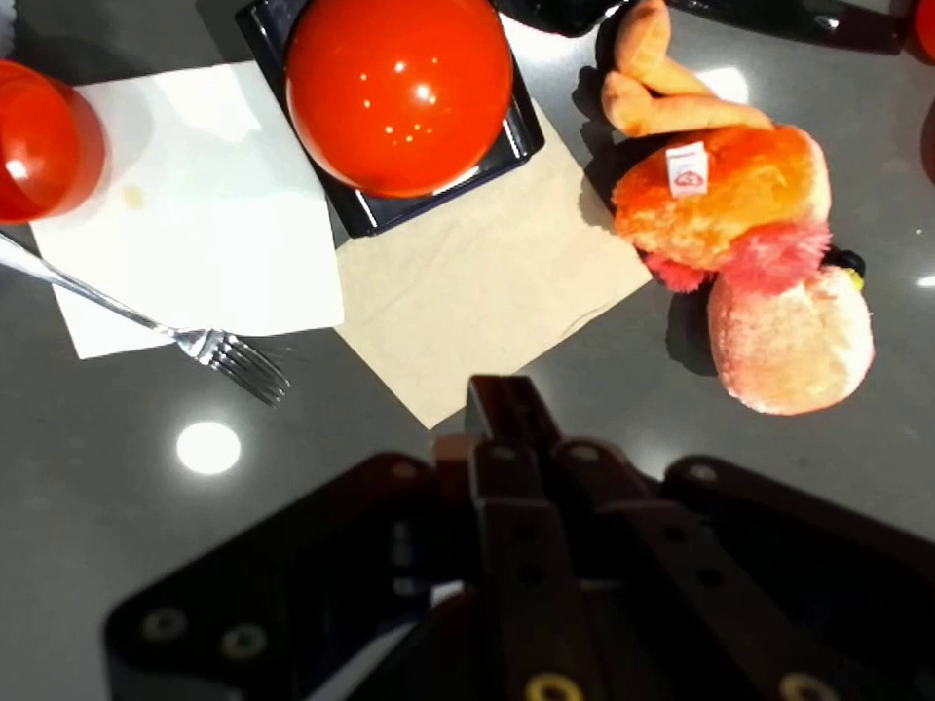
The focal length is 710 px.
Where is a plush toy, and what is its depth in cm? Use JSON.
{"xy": [742, 237], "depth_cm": 33.6}
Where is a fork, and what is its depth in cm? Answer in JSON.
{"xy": [209, 347], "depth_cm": 42.5}
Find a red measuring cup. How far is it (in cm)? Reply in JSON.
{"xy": [11, 129], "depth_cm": 36.2}
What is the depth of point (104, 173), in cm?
37.9
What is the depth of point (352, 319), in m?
0.422
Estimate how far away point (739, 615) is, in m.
0.080
